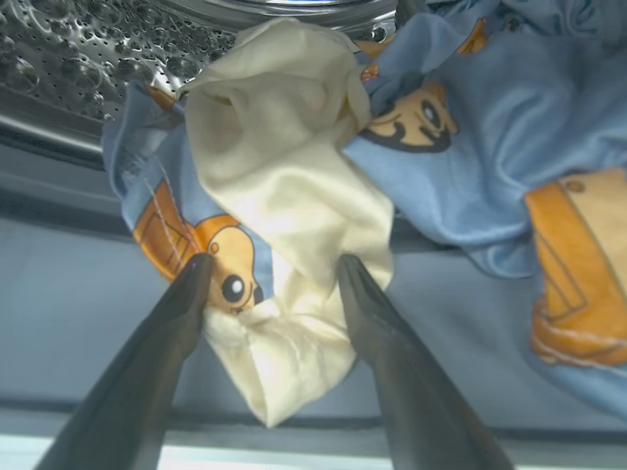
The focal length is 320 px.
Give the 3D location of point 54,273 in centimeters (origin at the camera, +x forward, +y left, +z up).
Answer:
(9.8, 8.7, -1.3)

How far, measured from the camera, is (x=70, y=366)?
0.089 metres

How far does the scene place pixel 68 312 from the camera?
95 millimetres

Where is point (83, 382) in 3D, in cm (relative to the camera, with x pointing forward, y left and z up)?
(8.8, 6.8, -4.4)

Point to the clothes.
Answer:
[432,189]

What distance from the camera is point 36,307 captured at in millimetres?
91

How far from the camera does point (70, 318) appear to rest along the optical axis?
3.71 inches

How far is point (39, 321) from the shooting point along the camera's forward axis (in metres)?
0.090

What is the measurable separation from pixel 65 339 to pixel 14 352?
1.3cm

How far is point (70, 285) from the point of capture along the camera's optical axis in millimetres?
99

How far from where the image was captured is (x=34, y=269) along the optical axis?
0.096 meters

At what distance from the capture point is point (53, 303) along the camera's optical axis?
94 millimetres
